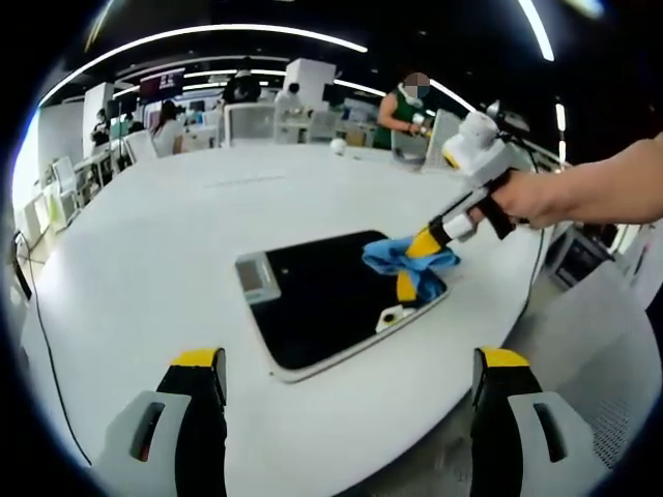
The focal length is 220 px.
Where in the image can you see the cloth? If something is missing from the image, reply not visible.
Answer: (411, 264)
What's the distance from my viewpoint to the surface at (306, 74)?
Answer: around 400.2 cm
